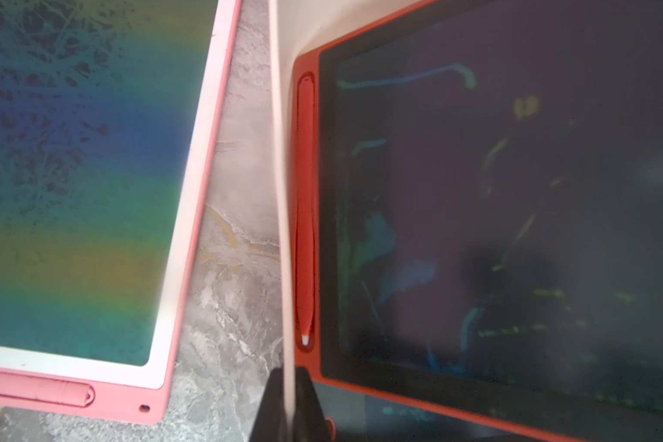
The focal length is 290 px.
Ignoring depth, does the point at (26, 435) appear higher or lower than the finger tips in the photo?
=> lower
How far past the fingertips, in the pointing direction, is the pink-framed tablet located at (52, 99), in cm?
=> 9.5 centimetres
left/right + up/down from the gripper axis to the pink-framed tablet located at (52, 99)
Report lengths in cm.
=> left by 12.1 centimetres / up by 7.0 centimetres
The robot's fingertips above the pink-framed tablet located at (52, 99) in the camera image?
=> no
